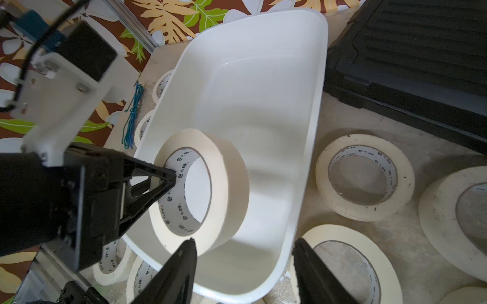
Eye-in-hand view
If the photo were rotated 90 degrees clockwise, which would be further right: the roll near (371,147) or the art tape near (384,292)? The roll
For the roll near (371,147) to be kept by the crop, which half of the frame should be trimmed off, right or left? Left
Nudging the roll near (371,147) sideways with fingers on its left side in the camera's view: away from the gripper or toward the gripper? Away from the gripper
